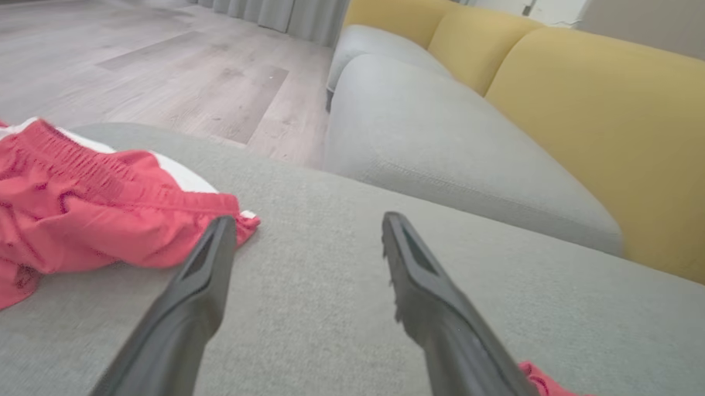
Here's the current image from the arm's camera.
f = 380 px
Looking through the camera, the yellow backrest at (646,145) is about 85.7 centimeters away.
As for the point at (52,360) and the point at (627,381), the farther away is the point at (627,381).
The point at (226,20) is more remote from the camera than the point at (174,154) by 275.8 centimeters.
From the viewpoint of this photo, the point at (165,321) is 6.8 centimeters away.
